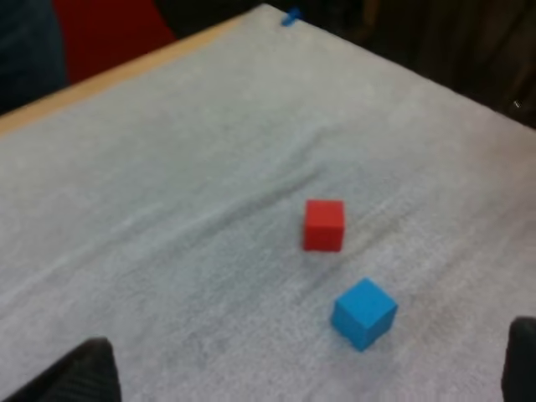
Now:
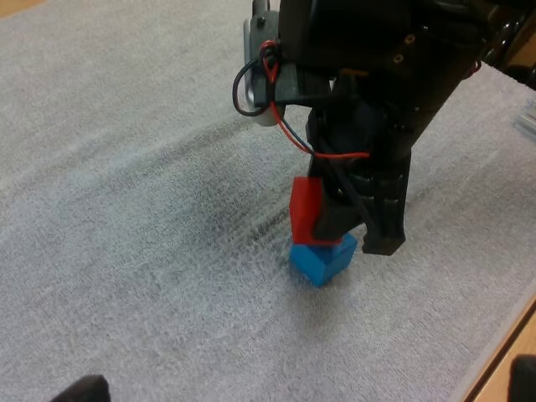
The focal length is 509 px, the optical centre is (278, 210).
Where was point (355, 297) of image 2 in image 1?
[398, 362]
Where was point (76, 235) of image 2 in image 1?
[130, 306]
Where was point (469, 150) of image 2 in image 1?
[508, 208]
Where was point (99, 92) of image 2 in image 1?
[150, 171]
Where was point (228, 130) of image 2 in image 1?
[269, 199]
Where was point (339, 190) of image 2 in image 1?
moved
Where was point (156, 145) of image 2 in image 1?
[202, 217]
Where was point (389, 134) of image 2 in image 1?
moved
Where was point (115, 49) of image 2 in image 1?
[165, 131]
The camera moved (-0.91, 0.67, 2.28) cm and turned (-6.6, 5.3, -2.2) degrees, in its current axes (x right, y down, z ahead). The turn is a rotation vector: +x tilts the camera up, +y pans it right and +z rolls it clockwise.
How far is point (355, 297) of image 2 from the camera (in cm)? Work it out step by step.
Match in image 1: (398, 362)
Lens distortion: small
Corrected for the turn = (398, 362) rotated by (6.6, -5.3, 2.2) degrees = (342, 301)
Disparity in x = 342 - 355 = -13 px
Pixels from centre = 342 - 278 = 64 px
Depth = (focal length * move right - pixels from centre * move ahead) / disparity = (509 * (-0.91) - 64 * 2.28) / (-13) = (-463.19 - 145.92) / (-13) = -609.11 / (-13) = 46.9 cm
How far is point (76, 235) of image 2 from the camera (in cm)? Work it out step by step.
Match in image 1: (130, 306)
Lens distortion: small
Corrected for the turn = (130, 306) rotated by (6.6, -5.3, 2.2) degrees = (77, 242)
Disparity in y = 242 - 235 = 7 px, too small to triangulate
Depth by eye ≈ 47.9 cm
